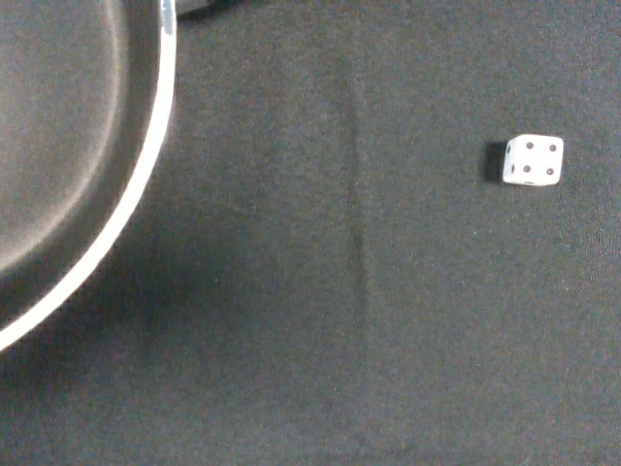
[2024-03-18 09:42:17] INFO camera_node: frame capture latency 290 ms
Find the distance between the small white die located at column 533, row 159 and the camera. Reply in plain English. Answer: It's 220mm away.
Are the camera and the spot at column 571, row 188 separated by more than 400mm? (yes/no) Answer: no
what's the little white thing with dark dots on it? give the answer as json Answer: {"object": "die"}
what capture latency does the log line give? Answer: the log line gives a capture latency of 290 ms.
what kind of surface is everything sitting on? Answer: it's all on a dark, slightly creased cloth.
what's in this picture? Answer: a white die sits on dark cloth at the right, with part of a dark round pan with a pale rim at the left.
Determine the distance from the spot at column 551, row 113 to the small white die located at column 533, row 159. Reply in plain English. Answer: Just about 23mm.
